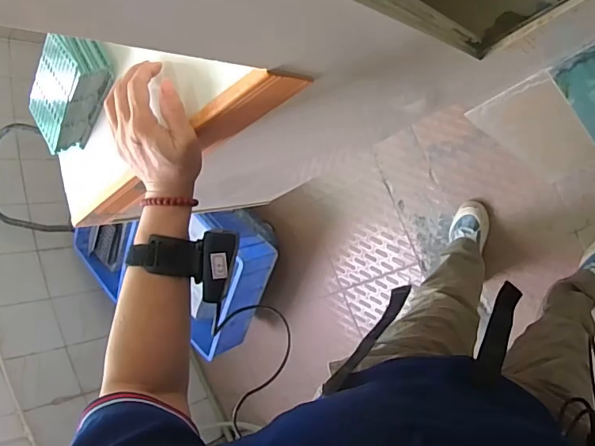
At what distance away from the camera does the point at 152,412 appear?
1.119 ft

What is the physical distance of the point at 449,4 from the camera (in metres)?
0.562

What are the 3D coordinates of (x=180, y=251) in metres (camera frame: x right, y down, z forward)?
(-0.108, 0.029, 0.442)

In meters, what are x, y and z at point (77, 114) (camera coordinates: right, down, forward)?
(-0.262, -0.114, 0.523)

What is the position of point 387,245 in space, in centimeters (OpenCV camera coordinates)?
(27.6, 7.4, 150.5)

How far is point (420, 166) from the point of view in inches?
54.36

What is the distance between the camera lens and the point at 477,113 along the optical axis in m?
0.783

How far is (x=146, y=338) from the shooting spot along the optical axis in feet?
1.359

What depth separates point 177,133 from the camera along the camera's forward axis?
0.415 metres

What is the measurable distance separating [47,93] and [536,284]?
1239 mm

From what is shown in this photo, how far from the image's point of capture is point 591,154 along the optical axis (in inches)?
41.69

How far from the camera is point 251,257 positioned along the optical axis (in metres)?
1.520

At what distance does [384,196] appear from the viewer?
1489mm
